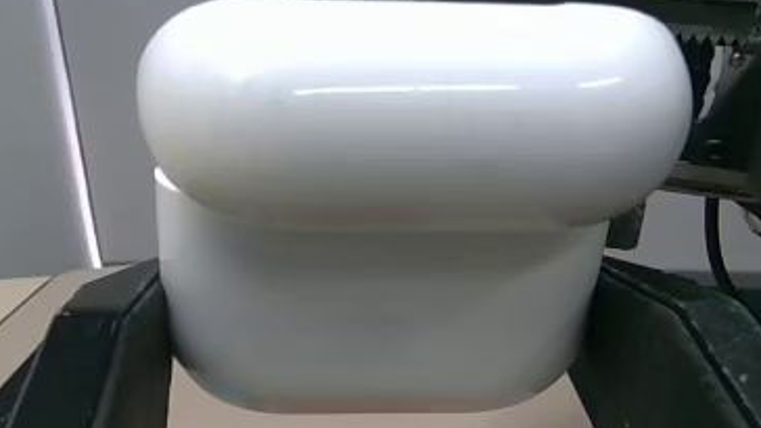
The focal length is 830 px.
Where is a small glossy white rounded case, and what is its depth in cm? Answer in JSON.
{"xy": [396, 178], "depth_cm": 7.4}
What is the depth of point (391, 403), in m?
0.096
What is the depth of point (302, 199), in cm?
7.5
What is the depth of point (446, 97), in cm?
7.1
